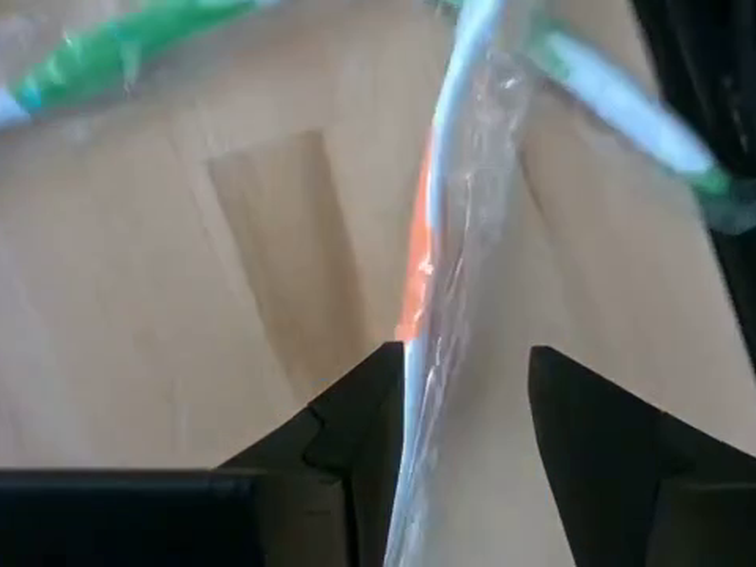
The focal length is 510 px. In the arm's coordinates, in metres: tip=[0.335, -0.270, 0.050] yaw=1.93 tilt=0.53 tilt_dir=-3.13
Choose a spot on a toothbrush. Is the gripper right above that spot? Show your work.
Toothbrush: pixel (95, 62)
Spot straight below the gripper: (432, 374)
Offset right in the image ≈ -0.089 m
Offset up in the image ≈ 0.078 m
Image right, in the arm's axes = (cos(yaw), sin(yaw)) = (cos(1.93), sin(1.93)) = (-0.352, 0.936)
Image up, in the arm's axes = (-sin(yaw), cos(yaw)) = (-0.936, -0.352)
Move = offset right × image right + offset up × image up = -0.089 × (-0.352, 0.936) + 0.078 × (-0.936, -0.352) = (-0.042, -0.111) m
Goal = tip + move = (0.335, -0.270) + (-0.042, -0.111) = (0.293, -0.381) m
Distance to move = √((-0.042)² + (-0.111)²) = 0.119 m
Lined up (within 0.02 m)? 0.119 ≥ 0.02, so no
